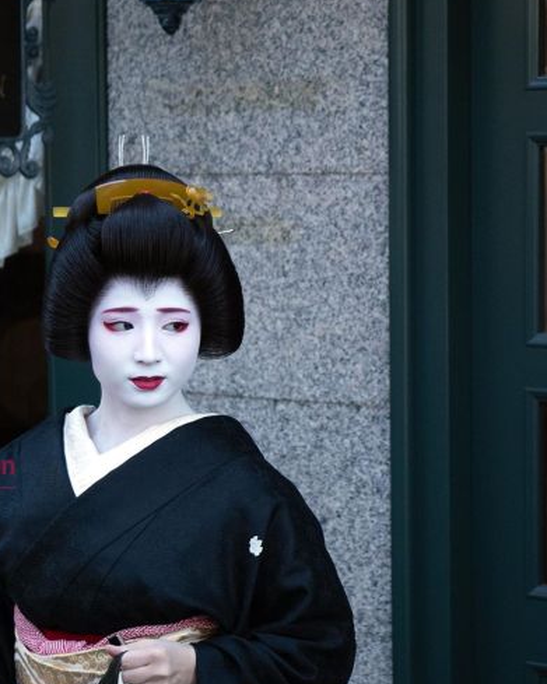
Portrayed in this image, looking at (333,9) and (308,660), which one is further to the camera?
(333,9)

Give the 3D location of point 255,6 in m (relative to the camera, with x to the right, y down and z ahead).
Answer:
(-0.05, -0.87, 4.06)

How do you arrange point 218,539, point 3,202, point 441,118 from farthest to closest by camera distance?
point 3,202 > point 441,118 > point 218,539

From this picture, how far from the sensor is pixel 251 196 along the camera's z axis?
4.09 metres

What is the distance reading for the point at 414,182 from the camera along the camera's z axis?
3.90m

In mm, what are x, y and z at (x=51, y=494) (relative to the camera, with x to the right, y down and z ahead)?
(-402, 276, 2809)

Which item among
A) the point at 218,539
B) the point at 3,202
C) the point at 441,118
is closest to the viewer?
the point at 218,539

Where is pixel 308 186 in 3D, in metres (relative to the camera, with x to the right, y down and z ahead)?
(0.09, -0.40, 4.02)

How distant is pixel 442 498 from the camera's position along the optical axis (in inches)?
155

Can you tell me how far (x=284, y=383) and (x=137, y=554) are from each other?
142cm

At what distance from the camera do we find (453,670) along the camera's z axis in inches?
158

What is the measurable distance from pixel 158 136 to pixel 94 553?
1.76 m

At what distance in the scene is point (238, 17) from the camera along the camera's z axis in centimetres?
408

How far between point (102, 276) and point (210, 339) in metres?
0.25

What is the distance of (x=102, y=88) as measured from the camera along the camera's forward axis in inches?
168

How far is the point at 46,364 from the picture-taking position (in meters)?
4.60

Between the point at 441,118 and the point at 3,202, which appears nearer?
the point at 441,118

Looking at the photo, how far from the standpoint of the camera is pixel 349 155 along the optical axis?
13.0 ft

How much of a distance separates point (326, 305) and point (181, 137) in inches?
24.4

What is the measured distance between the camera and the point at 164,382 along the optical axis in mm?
2800

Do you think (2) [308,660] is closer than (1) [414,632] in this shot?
Yes

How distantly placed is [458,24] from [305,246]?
68 cm

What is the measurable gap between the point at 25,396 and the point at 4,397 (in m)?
0.09
